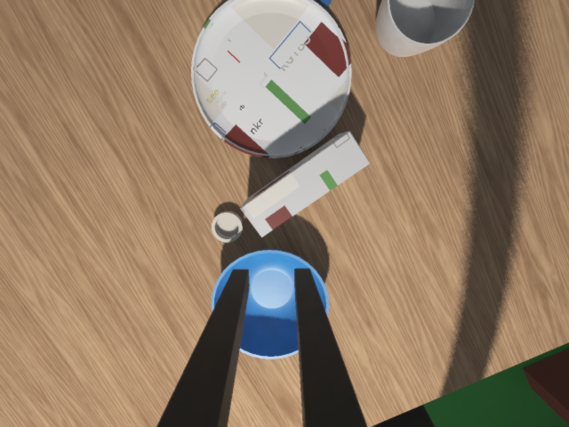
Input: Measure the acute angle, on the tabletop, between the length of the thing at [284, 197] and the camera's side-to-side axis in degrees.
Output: ~35°
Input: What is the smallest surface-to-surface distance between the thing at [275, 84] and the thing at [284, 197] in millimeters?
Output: ~6mm
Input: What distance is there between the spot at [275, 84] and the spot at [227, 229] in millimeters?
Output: ~173mm
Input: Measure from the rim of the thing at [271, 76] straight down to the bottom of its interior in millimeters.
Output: ~11mm
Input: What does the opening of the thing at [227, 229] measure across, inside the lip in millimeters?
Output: ~28mm
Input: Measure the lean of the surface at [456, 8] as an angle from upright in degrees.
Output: ~5°
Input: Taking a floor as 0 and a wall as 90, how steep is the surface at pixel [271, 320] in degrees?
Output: ~39°
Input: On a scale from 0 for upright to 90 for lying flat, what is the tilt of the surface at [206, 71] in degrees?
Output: ~74°
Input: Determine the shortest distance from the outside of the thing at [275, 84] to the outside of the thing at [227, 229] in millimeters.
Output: ~69mm
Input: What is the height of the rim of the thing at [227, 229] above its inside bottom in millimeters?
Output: ~11mm
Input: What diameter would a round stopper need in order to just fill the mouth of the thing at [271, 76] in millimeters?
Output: ~163mm
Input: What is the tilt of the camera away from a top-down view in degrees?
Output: ~11°
